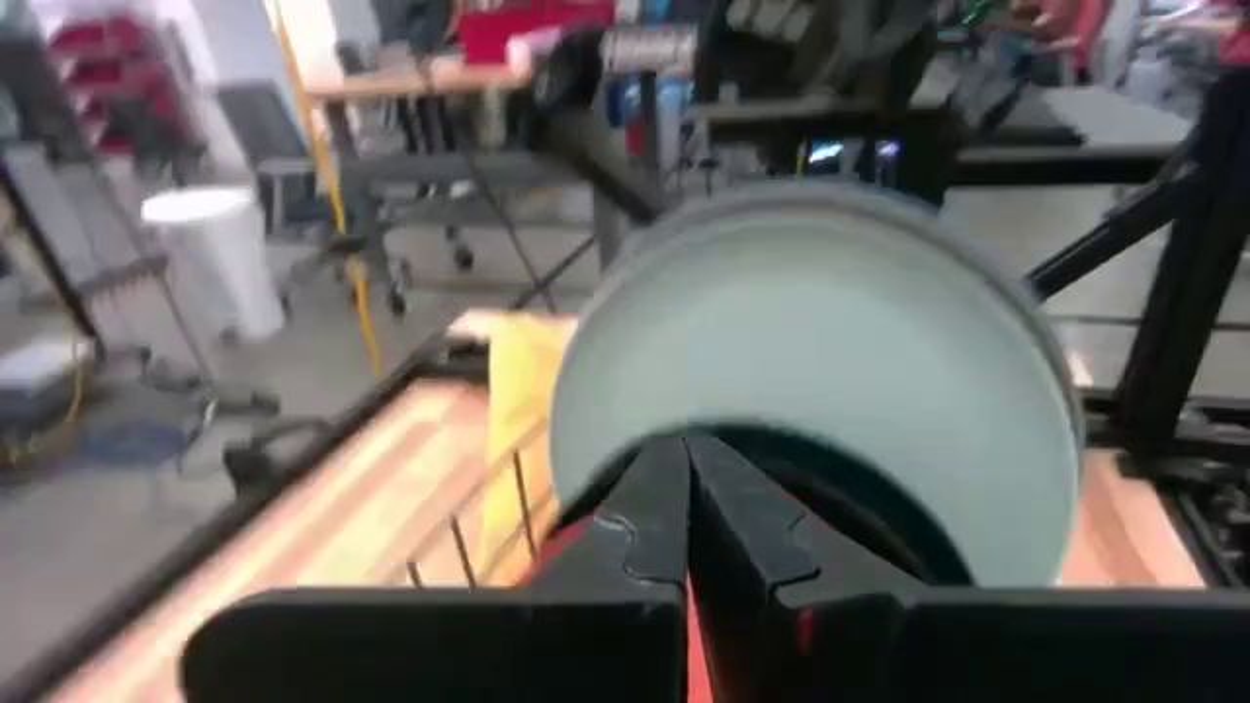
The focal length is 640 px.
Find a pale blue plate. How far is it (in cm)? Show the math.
Location: (823, 311)
Edge pixels: (581, 323), (1081, 415)
Size in the image = √((1081 − 581)² + (415 − 323)²) = 508 px
Physical size ≈ 23.7 cm
Distance = focal length × physical size ÷ size in the image = 640 × 23.7 ÷ 508 = 29.9 cm
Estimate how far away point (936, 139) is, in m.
0.954
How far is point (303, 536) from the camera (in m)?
0.534
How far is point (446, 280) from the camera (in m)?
3.296
